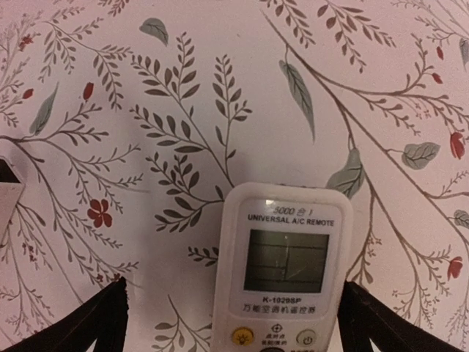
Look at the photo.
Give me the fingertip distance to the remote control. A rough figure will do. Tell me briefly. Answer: Looks like 1 in.
